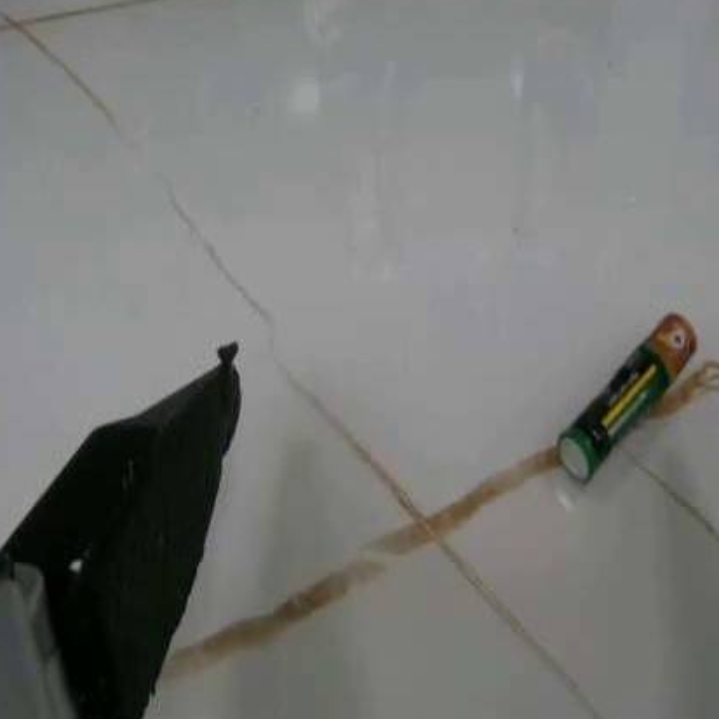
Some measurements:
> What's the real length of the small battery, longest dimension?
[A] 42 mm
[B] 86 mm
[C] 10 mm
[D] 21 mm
[A] 42 mm
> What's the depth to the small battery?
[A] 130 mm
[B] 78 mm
[A] 130 mm
